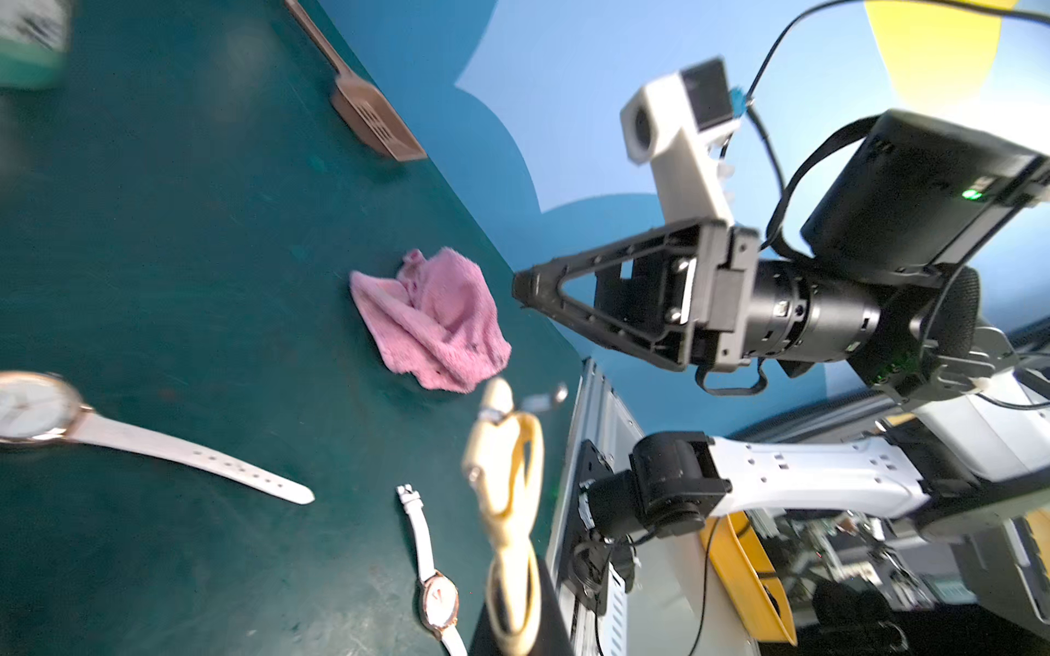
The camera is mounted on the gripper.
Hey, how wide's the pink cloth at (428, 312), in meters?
0.104 m
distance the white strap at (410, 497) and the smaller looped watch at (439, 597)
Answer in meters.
0.063 m
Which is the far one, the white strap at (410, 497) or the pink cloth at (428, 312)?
the pink cloth
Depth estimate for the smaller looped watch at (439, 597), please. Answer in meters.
0.243 m
